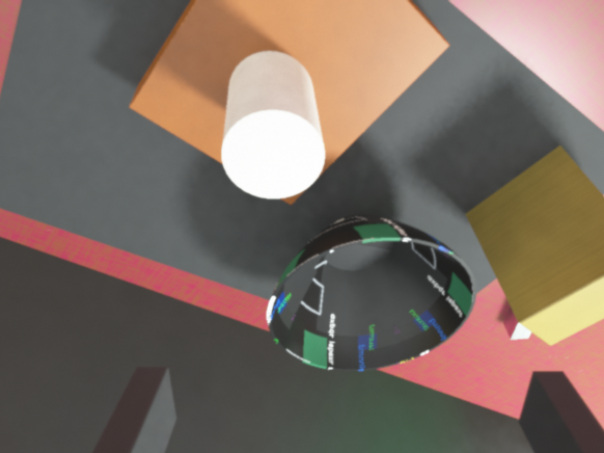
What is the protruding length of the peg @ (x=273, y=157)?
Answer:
about 6.0 centimetres
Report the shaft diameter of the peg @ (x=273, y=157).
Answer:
about 4.4 centimetres
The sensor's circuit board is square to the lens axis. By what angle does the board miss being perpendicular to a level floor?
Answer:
about 49°
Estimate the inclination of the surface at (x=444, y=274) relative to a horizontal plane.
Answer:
about 61°
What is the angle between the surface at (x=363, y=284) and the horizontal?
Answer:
about 53°
